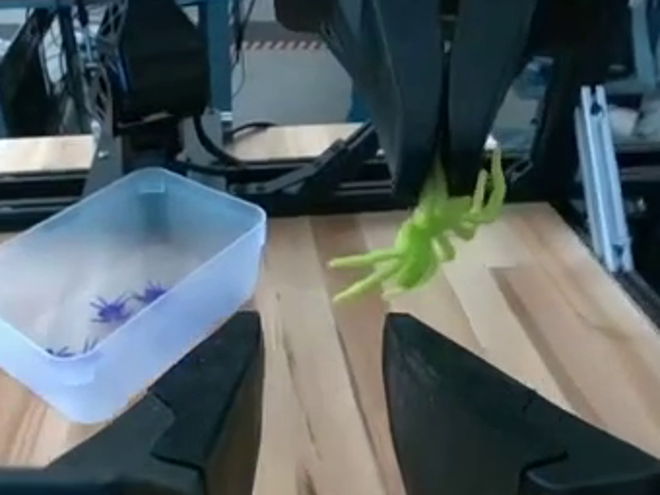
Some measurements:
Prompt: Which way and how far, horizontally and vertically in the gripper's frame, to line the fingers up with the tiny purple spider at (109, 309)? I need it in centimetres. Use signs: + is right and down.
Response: (-13.1, 15.4)

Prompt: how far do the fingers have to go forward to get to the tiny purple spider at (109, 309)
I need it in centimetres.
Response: 32.1

